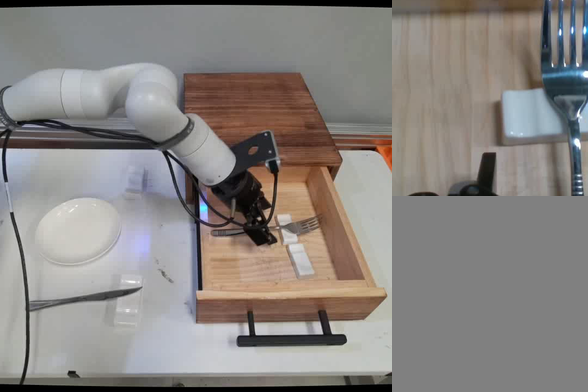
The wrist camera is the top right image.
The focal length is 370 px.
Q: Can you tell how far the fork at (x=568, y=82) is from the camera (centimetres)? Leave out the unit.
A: 22.5
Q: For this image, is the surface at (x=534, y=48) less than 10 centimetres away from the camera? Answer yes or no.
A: No
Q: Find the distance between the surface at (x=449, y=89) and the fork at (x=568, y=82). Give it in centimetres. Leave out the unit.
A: 8.1
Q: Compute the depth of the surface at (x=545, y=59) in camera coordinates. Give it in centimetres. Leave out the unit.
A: 23.1
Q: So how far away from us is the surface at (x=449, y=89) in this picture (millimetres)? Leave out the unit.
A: 253
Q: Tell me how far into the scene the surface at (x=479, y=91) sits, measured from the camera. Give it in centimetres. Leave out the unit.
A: 25.1
